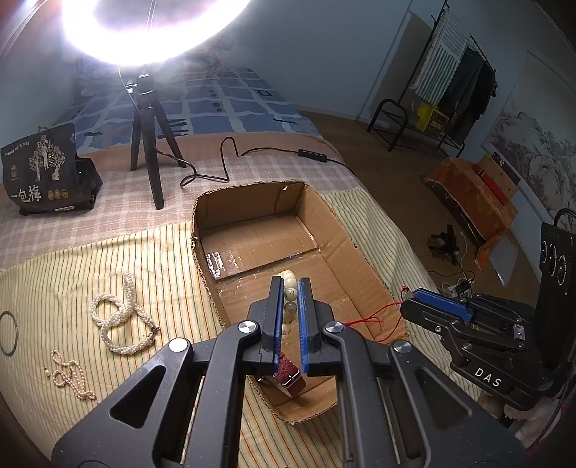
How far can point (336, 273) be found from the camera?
0.972 ft

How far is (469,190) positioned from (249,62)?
1.72 m

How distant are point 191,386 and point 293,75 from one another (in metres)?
1.78

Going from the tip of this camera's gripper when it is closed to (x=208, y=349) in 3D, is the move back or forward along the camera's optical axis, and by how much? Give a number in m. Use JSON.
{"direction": "back", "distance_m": 0.064}

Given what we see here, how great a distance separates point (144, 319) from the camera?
19.2 cm

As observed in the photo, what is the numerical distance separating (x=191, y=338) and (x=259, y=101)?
31.71 inches

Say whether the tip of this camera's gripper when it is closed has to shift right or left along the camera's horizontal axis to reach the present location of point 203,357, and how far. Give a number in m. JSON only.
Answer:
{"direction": "left", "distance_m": 0.029}

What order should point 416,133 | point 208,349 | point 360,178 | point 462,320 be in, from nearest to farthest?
point 208,349
point 462,320
point 360,178
point 416,133

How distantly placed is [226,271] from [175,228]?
0.322ft

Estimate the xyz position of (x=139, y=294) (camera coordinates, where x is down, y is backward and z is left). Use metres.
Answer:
(0.079, -0.211, 0.176)

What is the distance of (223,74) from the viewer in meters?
0.95

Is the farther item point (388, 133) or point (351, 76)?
point (388, 133)

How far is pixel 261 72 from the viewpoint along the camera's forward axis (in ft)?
4.20

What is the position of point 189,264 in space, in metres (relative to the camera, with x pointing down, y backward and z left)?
(0.046, -0.255, 0.123)

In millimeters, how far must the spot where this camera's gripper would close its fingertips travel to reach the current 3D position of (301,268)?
164

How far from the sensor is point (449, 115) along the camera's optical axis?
1.58 m

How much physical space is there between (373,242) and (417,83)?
67.14 inches

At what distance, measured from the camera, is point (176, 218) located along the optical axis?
29.6 cm

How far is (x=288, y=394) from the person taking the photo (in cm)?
15.2

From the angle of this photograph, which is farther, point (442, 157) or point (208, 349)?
point (442, 157)

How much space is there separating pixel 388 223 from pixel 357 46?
171.6 centimetres

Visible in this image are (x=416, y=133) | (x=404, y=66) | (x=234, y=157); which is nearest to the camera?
(x=234, y=157)

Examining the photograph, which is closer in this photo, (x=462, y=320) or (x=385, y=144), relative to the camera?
(x=462, y=320)

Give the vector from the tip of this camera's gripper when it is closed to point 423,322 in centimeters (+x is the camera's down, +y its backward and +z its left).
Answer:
(3.6, -0.2, -10.1)

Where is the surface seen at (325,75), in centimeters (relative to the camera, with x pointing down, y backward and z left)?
(-120.9, -145.2, -29.2)

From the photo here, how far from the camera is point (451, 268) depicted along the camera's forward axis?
2.972 ft

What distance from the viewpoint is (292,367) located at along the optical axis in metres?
0.16
